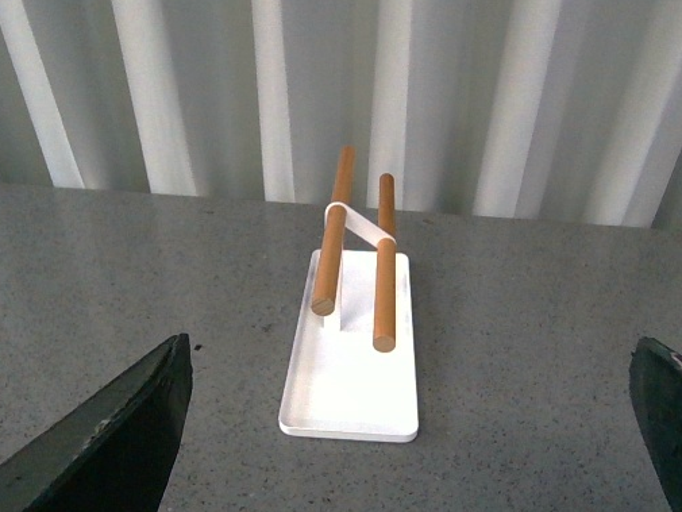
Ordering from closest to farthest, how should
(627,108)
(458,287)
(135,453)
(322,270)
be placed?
1. (135,453)
2. (322,270)
3. (458,287)
4. (627,108)

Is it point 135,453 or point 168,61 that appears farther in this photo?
point 168,61

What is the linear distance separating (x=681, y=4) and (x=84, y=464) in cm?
68.1

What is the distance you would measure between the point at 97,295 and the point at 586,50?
1.952ft

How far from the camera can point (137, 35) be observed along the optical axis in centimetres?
60.8

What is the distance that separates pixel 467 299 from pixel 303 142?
28.2 centimetres

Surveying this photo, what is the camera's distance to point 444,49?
0.592m

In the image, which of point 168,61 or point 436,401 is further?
point 168,61

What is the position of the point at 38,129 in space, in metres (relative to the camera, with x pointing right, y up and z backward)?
(-0.387, 0.162, -0.693)

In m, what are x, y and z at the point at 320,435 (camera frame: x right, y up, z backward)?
(-0.015, -0.137, -0.413)

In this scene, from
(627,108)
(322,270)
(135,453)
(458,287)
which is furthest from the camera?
(627,108)

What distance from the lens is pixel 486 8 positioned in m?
0.581

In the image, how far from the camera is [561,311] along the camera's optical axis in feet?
1.806

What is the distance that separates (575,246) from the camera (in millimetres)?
663

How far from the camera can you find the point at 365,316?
1.742 ft

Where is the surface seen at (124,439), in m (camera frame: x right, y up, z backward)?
(-0.031, -0.026, -0.078)

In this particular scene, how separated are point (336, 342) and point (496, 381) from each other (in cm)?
14.5

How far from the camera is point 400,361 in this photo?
481 millimetres

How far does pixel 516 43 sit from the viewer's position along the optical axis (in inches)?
22.85

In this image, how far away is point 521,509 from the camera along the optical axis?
14.51 inches

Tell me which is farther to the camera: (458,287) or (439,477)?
(458,287)

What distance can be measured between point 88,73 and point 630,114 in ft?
2.202

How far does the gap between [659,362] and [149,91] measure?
0.663 meters
